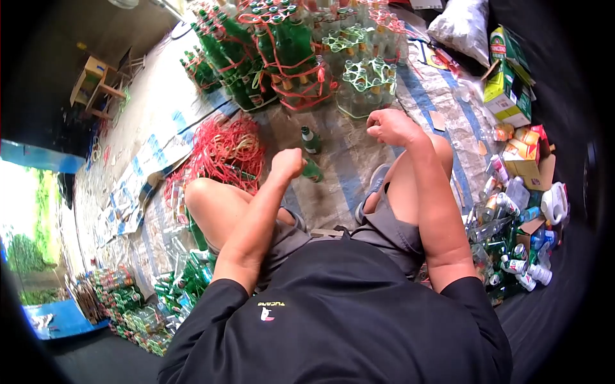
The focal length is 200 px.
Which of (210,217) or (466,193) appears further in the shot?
(466,193)

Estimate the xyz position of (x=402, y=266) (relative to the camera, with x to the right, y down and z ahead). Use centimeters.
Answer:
(23.8, 18.9, 38.1)

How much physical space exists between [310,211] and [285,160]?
0.413 meters

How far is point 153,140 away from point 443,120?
6.048 ft

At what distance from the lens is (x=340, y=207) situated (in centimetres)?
85.3

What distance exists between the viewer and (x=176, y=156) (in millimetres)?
1056

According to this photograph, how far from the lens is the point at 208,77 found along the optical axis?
3.080 ft

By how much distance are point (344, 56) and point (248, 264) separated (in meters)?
0.874

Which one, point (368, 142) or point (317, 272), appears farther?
point (368, 142)

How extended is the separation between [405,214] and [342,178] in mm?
505

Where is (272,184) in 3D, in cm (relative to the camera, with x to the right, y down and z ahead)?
(-6.1, 0.2, 45.5)

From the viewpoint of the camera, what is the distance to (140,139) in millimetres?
1212

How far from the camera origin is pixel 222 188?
0.473 metres

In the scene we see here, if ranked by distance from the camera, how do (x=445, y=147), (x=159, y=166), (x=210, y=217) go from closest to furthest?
1. (x=445, y=147)
2. (x=210, y=217)
3. (x=159, y=166)

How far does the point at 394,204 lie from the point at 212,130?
0.919 meters

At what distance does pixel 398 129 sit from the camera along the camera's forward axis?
0.331 m

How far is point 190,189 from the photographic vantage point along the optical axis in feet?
1.424

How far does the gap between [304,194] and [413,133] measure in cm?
63.3

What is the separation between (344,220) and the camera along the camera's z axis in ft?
2.776

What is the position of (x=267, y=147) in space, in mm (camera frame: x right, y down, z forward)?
(-157, -182, 966)

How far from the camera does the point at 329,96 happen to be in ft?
2.773

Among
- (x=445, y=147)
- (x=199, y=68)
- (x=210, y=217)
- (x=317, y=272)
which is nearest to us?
(x=317, y=272)

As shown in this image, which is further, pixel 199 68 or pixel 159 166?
pixel 159 166
